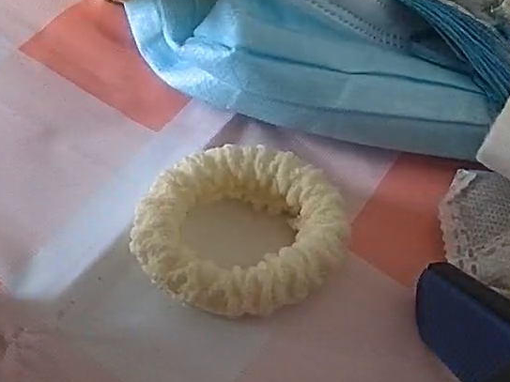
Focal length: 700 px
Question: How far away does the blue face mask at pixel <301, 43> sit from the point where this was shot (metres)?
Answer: Roughly 0.166m.

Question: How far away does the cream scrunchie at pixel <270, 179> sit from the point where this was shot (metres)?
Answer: Roughly 0.160m.

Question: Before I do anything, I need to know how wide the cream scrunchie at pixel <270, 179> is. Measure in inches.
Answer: Roughly 1.7in.

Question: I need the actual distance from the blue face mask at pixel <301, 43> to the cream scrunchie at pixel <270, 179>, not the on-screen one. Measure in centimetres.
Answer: Roughly 3.3cm.

